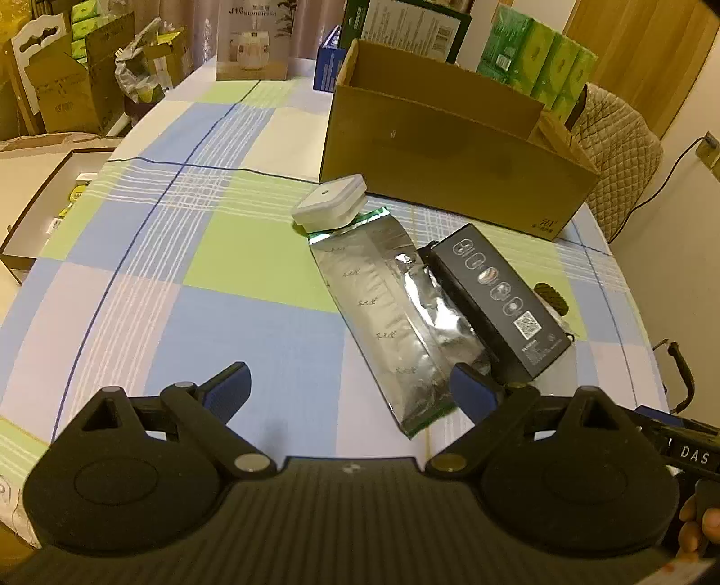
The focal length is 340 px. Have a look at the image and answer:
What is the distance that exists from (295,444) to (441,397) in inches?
4.31

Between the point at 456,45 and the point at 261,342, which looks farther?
the point at 456,45

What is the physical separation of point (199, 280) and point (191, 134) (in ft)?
0.831

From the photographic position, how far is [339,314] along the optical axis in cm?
28.4

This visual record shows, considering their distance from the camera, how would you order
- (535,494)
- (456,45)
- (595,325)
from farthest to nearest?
1. (456,45)
2. (595,325)
3. (535,494)

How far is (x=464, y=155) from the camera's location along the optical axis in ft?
1.065

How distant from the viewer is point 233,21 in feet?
1.342

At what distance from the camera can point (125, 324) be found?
23.2cm

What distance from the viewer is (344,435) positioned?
0.734 feet

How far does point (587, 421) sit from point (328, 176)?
34.9cm

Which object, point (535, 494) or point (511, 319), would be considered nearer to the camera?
point (535, 494)

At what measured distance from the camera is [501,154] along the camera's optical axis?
315mm

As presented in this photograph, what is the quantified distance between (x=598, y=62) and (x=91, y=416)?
1.006 m

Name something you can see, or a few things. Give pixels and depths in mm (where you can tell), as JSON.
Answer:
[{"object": "black product box", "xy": [500, 301], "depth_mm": 224}, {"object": "silver foil pouch", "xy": [386, 315], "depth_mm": 251}, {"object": "open cardboard box", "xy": [450, 179], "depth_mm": 354}, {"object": "quilted chair", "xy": [617, 157], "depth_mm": 669}, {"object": "white square lidded container", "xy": [330, 200], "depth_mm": 298}, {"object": "open flat box", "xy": [40, 211]}]

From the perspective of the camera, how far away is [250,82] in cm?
51.2

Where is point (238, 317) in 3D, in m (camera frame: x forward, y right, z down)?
(0.262, -0.092, 0.025)

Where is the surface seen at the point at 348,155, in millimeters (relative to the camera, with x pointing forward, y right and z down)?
(342, -4, -140)

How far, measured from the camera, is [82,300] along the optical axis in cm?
23.1
